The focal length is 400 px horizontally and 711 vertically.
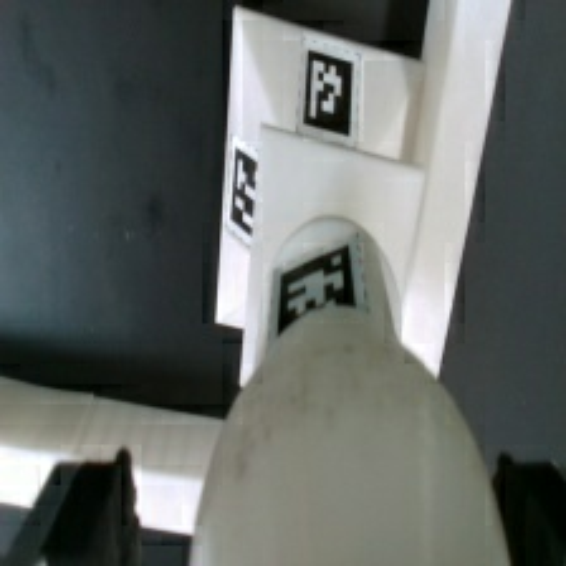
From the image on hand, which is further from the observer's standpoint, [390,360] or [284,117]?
[284,117]

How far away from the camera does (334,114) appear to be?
174mm

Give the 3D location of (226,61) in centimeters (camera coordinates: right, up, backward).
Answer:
(-2.8, 5.6, -18.3)

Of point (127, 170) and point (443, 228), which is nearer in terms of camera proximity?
point (443, 228)

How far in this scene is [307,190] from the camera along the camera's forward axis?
133 mm

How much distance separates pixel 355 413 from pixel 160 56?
151 mm

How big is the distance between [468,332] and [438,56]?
9.4 centimetres

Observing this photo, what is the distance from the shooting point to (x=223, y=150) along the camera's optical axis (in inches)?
7.54

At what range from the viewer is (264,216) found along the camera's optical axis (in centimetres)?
13.4

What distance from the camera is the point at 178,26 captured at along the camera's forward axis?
0.179 meters

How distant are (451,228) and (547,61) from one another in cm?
7.1

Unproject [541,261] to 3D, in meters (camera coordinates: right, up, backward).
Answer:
(0.133, 0.005, -0.210)

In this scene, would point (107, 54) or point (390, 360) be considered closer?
point (390, 360)

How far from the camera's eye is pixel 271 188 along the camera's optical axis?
13.3 cm

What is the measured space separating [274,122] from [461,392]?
0.454 feet

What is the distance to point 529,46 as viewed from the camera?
18.6 centimetres

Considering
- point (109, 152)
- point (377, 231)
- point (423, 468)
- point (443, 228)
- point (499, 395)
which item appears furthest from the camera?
point (499, 395)

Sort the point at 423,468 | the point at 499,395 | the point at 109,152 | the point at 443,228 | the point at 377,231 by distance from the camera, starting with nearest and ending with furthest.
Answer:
1. the point at 423,468
2. the point at 377,231
3. the point at 443,228
4. the point at 109,152
5. the point at 499,395

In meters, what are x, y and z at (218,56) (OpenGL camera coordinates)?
(-0.031, 0.057, -0.182)

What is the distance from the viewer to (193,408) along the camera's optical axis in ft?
0.735

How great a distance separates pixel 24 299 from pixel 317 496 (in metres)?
0.202

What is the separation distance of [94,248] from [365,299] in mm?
165

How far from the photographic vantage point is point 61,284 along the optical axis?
20.5 cm
